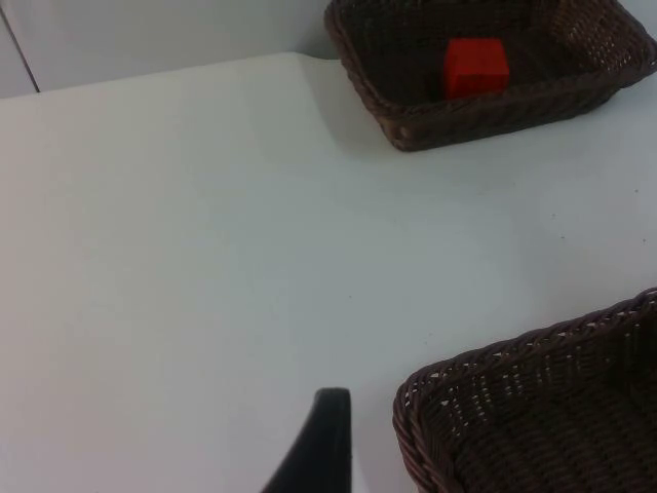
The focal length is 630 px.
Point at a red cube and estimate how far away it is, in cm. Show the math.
Pixel: (475, 69)
Opposite edges: (443, 68), (508, 68)
Apparent size = 508 - 443 = 65 px
Real size ≈ 6.0 cm
Distance = focal length × real size / apparent size = 630 × 6.0 / 65 = 58.2 cm
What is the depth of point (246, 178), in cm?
58.9
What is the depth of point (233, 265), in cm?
52.8
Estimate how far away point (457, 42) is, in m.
0.597
